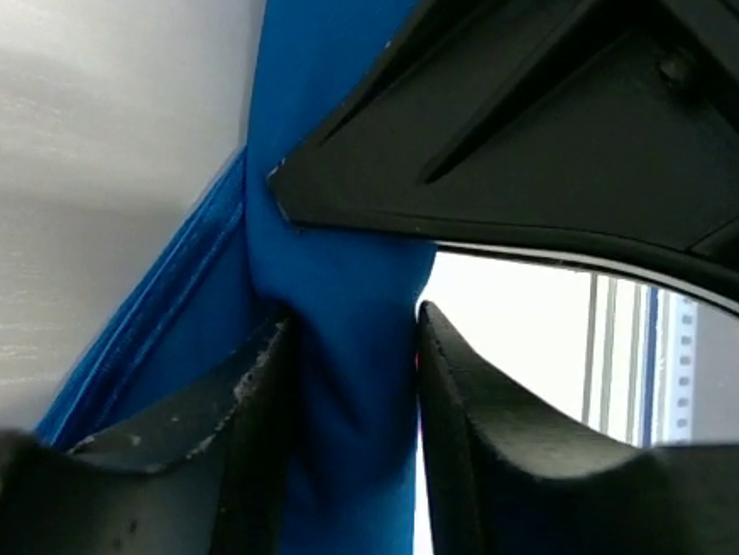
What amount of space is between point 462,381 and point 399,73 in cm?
5.7

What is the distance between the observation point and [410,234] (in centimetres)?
11.8

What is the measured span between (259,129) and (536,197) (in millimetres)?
62

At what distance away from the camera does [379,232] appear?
122 millimetres

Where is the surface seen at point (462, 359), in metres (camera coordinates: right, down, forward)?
(0.016, 0.014, 0.114)

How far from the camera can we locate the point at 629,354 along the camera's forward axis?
1.012ft

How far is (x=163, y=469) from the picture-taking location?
0.062 metres

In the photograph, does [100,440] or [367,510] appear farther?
[367,510]

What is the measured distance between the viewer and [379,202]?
0.400 feet

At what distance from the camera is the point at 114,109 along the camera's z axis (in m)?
0.121

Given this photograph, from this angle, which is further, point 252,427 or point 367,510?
point 367,510

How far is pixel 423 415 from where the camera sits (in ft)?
0.482

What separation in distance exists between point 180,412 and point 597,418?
0.232 m

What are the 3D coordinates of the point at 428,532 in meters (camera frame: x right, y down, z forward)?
(0.018, 0.076, 0.202)

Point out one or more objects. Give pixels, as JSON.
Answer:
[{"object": "blue napkin", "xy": [347, 80]}]

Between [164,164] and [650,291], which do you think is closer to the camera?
[164,164]

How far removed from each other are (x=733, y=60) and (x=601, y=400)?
0.730 feet

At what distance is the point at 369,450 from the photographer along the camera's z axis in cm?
14.0
